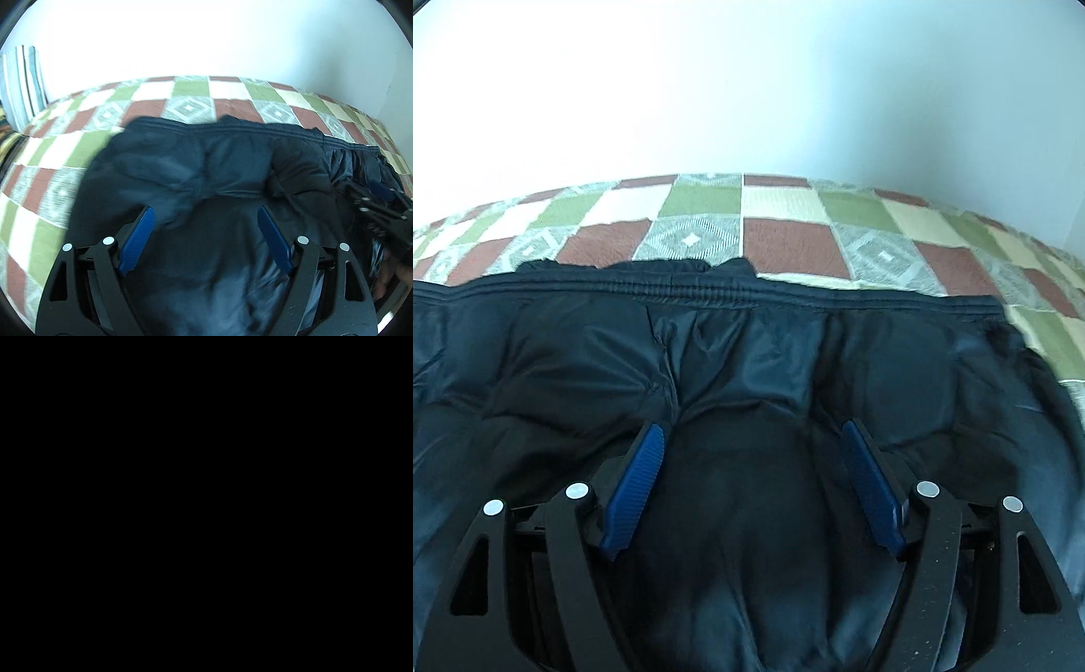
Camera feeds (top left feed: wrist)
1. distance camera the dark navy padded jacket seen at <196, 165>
16.9 centimeters
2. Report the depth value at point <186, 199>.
15.3 centimeters
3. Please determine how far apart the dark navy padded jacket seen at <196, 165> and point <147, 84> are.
39.0 centimeters
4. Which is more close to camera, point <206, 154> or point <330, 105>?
point <206, 154>
